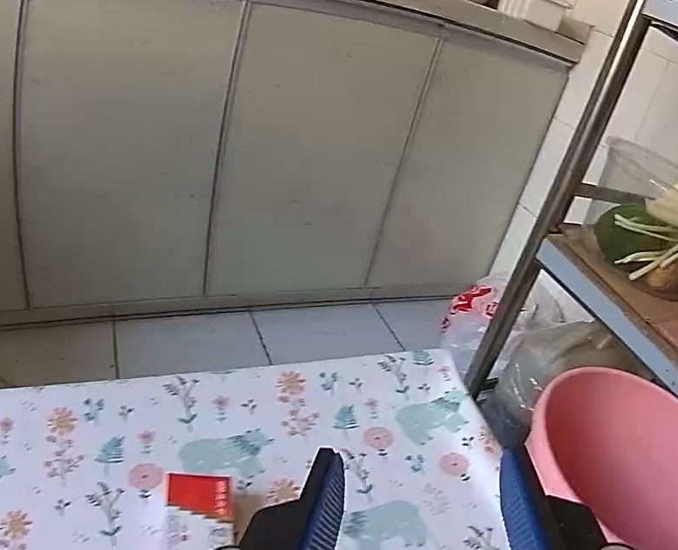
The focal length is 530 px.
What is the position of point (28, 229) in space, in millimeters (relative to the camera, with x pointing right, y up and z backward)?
(-605, 102, -901)

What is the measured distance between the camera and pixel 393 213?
3.985 ft

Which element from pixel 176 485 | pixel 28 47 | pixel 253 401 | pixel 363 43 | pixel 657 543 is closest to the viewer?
pixel 176 485

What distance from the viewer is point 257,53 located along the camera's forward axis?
0.89 metres

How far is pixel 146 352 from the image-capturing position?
3.521 feet

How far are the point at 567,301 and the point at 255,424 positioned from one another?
100.0cm

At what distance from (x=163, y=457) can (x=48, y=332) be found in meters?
0.89

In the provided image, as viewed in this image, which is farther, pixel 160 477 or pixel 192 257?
pixel 192 257

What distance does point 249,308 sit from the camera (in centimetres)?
126.2

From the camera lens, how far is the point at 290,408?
0.38 meters

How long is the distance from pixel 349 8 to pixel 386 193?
0.43 m

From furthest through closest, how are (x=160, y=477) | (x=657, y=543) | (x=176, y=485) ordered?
(x=657, y=543) → (x=160, y=477) → (x=176, y=485)

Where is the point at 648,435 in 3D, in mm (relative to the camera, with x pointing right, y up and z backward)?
(308, -158, -449)

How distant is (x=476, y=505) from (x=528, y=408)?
44.6 cm

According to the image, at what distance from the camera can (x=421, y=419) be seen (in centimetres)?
40.4

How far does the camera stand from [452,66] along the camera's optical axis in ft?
3.40

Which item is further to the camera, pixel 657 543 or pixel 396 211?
pixel 396 211

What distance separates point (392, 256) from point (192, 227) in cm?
49.8

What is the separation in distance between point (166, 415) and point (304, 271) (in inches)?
34.74

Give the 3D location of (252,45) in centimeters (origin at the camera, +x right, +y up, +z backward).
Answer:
(-16.5, 41.0, -88.2)

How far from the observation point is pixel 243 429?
1.184 feet

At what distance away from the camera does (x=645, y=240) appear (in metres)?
0.60

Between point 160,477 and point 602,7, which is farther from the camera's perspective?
point 602,7
